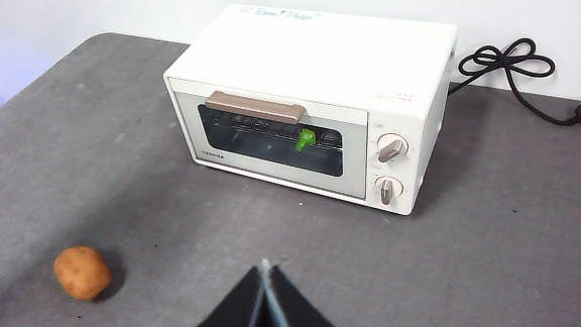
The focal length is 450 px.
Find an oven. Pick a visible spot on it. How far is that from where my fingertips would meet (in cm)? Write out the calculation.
Where the fingertips would meet: pixel (266, 277), depth ≈ 13.4 cm
Oven: pixel (314, 106), depth ≈ 56.2 cm
Forward = object depth - fingertip depth = 56.2 - 13.4 = 42.8 cm
Right of the fingertips ≈ 5.9 cm
Down from the fingertips ≈ -12.9 cm
Total distance = √(forward² + right² + down²) = √(42.8² + 5.9² + (-12.9)²) = 45.1 cm
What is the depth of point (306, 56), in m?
0.62
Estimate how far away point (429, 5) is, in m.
0.78
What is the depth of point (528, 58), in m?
0.76
